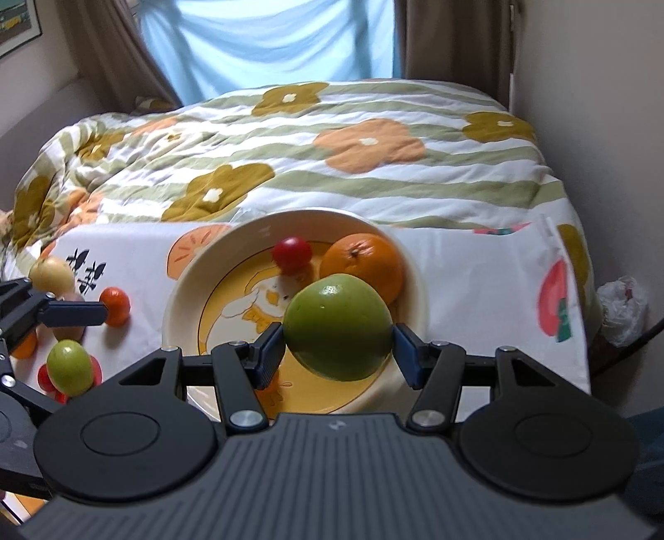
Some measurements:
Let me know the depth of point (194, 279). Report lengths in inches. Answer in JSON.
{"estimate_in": 9.8}
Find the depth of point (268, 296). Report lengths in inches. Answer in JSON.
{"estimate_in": 10.1}
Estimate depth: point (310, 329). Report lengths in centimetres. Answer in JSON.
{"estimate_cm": 12.3}
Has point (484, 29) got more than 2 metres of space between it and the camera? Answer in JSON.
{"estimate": false}
